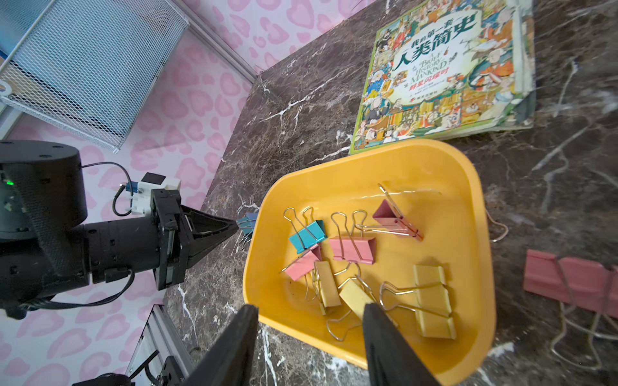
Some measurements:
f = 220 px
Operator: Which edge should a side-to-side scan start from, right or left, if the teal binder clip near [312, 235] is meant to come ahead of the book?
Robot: Left
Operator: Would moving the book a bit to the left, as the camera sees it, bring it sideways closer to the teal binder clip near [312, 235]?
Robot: Yes
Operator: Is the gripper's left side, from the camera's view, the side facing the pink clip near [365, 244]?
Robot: No
